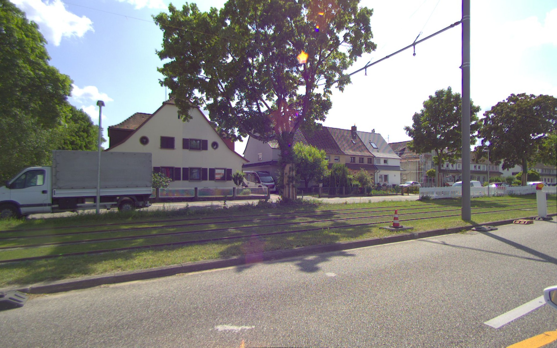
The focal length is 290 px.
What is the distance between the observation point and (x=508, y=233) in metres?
8.31

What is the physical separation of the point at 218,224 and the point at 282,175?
878cm

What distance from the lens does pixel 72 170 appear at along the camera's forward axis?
12057mm

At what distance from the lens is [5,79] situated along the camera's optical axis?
12.2m

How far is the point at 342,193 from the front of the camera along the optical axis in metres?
30.4

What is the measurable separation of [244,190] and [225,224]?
62.4ft

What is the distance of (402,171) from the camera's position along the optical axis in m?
55.9

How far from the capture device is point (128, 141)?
83.3 ft

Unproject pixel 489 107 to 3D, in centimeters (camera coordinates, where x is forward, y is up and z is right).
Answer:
(3592, 825, 2626)

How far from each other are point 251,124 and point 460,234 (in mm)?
12122

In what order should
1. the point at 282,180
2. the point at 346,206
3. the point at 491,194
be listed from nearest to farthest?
the point at 346,206 < the point at 282,180 < the point at 491,194

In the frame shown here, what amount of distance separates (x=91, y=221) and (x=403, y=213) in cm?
1271

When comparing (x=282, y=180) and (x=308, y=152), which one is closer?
(x=282, y=180)

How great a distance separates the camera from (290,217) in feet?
37.8

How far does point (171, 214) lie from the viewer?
1225cm

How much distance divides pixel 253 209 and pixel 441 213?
343 inches

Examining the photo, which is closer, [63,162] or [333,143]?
[63,162]

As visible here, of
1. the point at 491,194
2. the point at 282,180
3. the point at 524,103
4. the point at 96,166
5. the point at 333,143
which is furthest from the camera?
the point at 333,143

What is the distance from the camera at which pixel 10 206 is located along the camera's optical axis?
11.1 m

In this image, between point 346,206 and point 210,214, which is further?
point 346,206

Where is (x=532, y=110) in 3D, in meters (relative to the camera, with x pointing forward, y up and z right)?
(32.07, 7.08, 28.32)

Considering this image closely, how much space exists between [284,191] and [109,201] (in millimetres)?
9349

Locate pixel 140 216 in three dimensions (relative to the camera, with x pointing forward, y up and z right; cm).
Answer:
(1145, -157, -561)
